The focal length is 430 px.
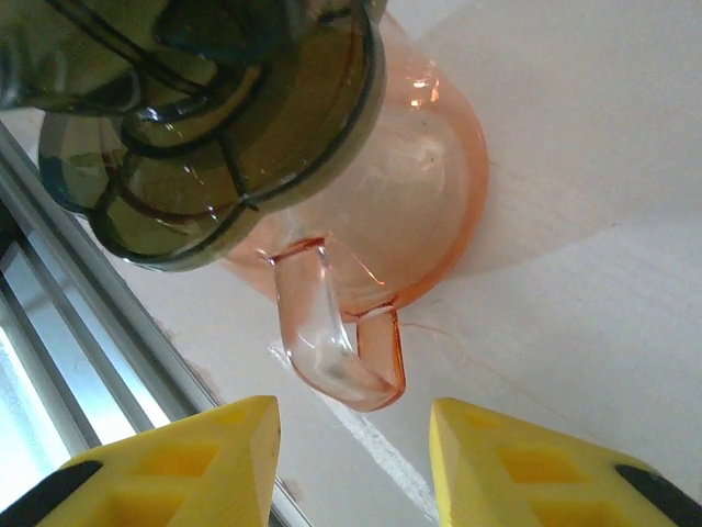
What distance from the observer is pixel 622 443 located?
0.12 m

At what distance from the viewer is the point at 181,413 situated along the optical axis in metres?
0.19

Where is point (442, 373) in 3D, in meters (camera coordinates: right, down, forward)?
(0.032, 0.038, 0.148)

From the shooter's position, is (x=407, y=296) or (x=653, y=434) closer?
(x=653, y=434)

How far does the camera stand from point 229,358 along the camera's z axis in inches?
7.41

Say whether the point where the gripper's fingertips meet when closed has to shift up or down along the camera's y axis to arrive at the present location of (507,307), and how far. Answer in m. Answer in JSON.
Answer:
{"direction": "up", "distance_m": 0.019}

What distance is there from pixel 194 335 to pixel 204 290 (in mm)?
21

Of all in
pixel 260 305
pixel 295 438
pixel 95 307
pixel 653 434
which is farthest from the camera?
pixel 95 307

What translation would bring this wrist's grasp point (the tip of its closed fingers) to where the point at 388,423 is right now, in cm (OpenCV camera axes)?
(1.3, 2.3, 5.9)

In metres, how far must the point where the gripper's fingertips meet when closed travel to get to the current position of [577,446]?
0.04

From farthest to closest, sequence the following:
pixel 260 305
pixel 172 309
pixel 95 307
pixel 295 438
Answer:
pixel 95 307 → pixel 172 309 → pixel 260 305 → pixel 295 438

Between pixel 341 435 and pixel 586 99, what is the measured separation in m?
0.15

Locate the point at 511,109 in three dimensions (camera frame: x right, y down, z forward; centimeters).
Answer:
(6.0, -5.7, 15.8)

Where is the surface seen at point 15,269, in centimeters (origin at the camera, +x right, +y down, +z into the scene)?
(-21.5, 0.4, 27.6)

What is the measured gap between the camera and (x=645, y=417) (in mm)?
122

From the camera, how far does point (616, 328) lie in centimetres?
12.9

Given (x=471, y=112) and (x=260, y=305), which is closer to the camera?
(x=471, y=112)

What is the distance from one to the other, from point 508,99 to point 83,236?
24.2 cm

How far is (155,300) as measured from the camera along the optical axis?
0.706 ft

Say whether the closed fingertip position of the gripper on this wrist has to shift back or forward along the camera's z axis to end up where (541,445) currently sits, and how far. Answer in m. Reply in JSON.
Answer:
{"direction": "back", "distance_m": 0.024}

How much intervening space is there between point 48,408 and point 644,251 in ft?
0.93

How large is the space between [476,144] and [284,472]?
0.472 ft

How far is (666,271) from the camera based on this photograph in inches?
5.00

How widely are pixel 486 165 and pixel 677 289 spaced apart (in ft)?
0.23

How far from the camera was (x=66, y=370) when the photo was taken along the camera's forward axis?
0.762 ft

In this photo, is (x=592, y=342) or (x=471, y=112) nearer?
(x=592, y=342)

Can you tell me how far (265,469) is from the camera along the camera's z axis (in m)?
0.08
